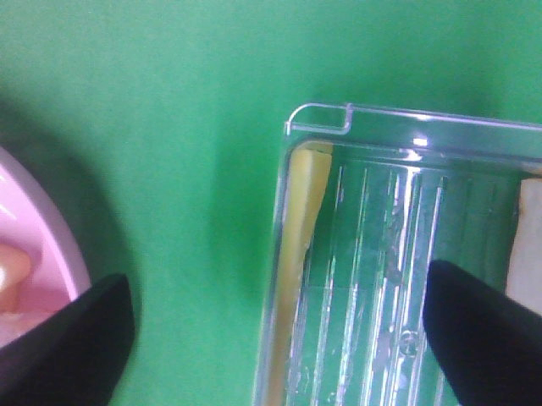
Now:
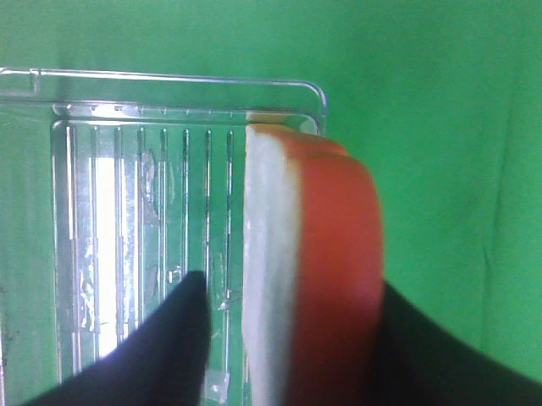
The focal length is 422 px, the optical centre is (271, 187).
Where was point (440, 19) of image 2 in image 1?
out of view
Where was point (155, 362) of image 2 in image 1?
on the gripper
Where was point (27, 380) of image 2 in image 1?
out of view
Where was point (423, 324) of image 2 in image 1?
on the gripper
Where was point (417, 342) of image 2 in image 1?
on the gripper
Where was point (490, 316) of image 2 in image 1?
out of view
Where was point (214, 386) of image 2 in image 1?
out of view
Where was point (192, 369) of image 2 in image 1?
on the gripper
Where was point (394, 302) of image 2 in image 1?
on the gripper
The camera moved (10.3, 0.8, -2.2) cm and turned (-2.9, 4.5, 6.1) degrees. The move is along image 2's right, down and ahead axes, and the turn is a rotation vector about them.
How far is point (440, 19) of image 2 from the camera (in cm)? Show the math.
Match in image 1: out of view, so can't triangulate
Depth by eye ≈ 22.3 cm
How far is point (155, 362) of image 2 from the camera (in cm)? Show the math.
Match in image 1: it moves with the camera, so can't triangulate
Depth by eye ≈ 7.5 cm
